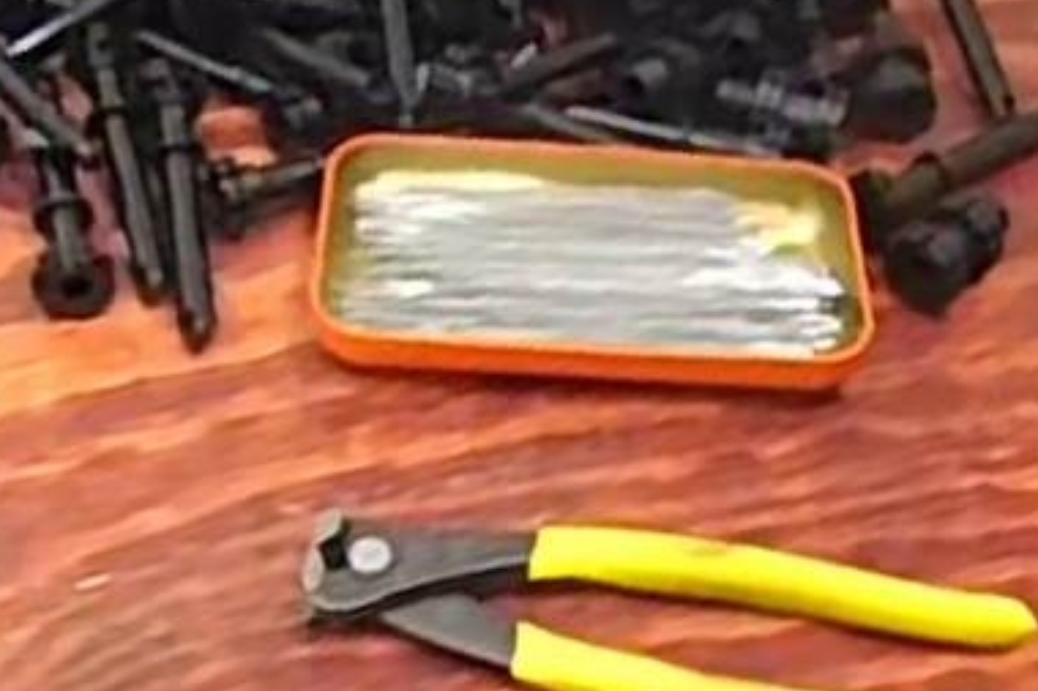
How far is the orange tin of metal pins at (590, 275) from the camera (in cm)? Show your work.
Opposite edges: (311, 246), (869, 279)
Real size ≈ 15.2 cm
Size in the image = √((869 − 311)² + (279 − 246)²) = 559 px
Focal length ≈ 1950 px
Depth = focal length × real size ÷ size in the image = 1950 × 15.2 ÷ 559 = 53.0 cm
